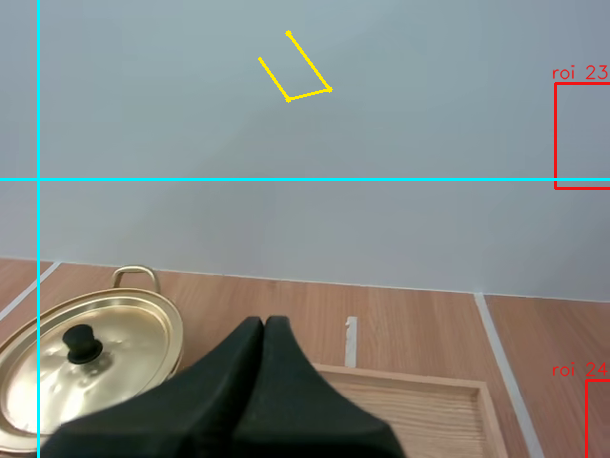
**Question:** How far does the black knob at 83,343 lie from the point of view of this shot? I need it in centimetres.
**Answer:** 30.8

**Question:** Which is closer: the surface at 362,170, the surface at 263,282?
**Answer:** surface at 362,170

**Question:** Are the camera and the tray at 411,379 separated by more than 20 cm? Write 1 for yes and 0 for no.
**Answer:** 1

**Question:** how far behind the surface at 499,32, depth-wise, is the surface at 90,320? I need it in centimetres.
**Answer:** 5.6

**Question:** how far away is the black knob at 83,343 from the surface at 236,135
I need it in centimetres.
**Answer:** 24.4

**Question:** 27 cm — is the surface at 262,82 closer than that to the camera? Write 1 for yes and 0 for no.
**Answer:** 0

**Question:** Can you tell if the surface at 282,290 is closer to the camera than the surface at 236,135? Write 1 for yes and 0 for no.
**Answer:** 0

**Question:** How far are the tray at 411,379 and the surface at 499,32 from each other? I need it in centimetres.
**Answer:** 31.9

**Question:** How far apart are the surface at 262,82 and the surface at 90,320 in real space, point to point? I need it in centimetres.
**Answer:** 29.0

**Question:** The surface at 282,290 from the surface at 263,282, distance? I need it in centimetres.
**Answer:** 3.2

